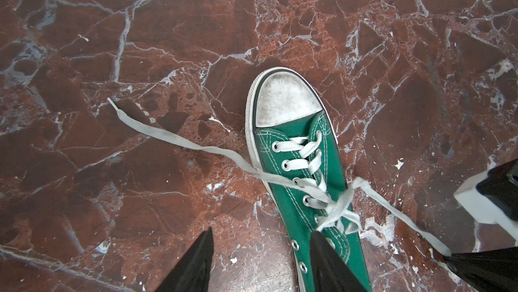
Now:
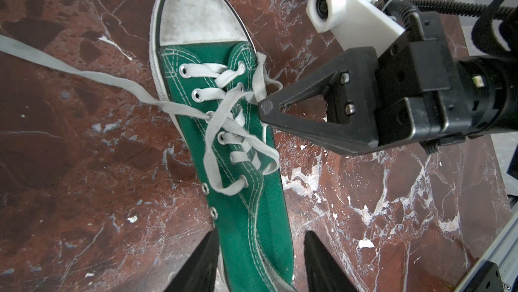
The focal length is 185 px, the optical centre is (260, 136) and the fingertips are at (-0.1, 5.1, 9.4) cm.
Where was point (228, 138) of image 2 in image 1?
[313, 203]
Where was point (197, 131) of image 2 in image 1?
[287, 196]
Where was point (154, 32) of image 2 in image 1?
[251, 115]
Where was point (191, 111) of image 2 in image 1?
[283, 181]
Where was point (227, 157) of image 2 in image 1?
[312, 218]
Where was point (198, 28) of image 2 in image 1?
[284, 110]
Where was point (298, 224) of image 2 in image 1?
[374, 275]
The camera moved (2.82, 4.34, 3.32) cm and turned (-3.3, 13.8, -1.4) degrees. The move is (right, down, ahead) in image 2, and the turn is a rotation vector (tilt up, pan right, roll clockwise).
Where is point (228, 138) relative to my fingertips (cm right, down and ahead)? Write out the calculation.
Match in image 1: (313, 203)
Lens distortion: small, but non-square pixels can throw off triangulation
Depth by eye ~ 13.2 cm
Right of the camera = (x - centre x) * depth / focal length = (228 - 260) * 13.2 / 185 = -2.3 cm
Down from the camera = (y - centre y) * depth / focal length = (138 - 136) * 13.2 / 185 = 0.1 cm
From the fingertips = (right, down, depth) - fingertips = (-2.3, 0.1, 13.2) - (-0.1, 5.1, 9.4) = (-2.2, -5.0, 3.8) cm
Between the fingers? no
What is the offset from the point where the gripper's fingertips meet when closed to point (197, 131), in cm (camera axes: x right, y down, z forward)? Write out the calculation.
Match in image 1: (287, 196)
Lens distortion: small, but non-square pixels can throw off triangulation
Depth by eye ~ 13.2 cm
Right of the camera = (x - centre x) * depth / focal length = (197 - 260) * 13.2 / 185 = -4.5 cm
Down from the camera = (y - centre y) * depth / focal length = (131 - 136) * 13.2 / 185 = -0.4 cm
From the fingertips = (right, down, depth) - fingertips = (-4.5, -0.4, 13.2) - (-0.1, 5.1, 9.4) = (-4.4, -5.5, 3.8) cm
Between the fingers? no
